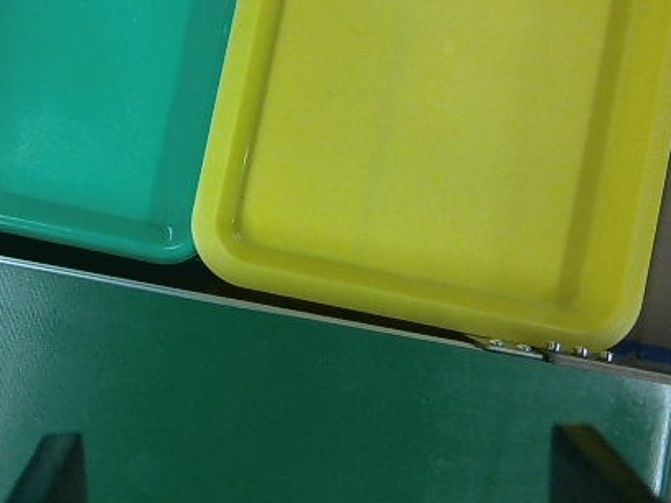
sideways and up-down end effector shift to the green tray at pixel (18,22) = left 15.6 cm; up 11.2 cm
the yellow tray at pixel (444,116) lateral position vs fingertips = right 10.2 cm
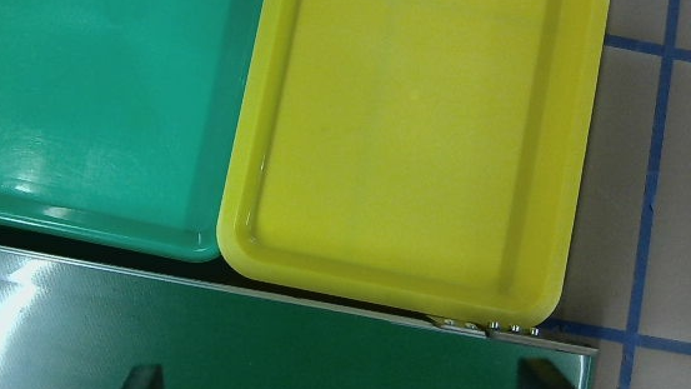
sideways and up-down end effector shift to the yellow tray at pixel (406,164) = right 7.7 cm; up 2.5 cm
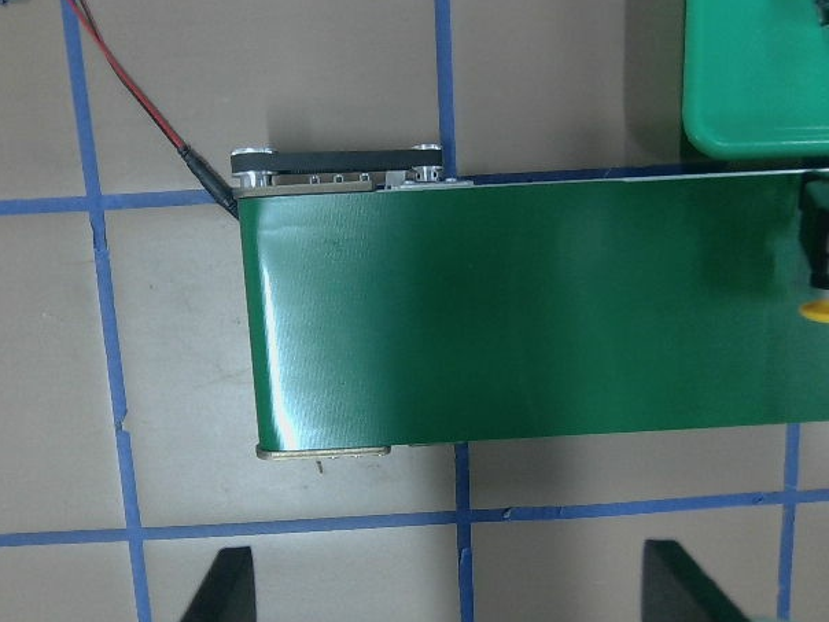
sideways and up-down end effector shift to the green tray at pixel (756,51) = right 22.1 cm; up 20.8 cm
